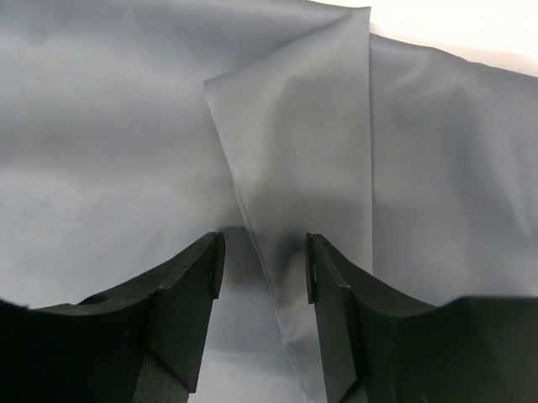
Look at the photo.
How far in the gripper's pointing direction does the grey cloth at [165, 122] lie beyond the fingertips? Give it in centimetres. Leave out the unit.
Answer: 4.9
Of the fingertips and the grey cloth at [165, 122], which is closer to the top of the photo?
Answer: the grey cloth at [165, 122]
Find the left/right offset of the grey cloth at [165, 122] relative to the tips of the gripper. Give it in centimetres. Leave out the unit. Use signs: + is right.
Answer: -4.8
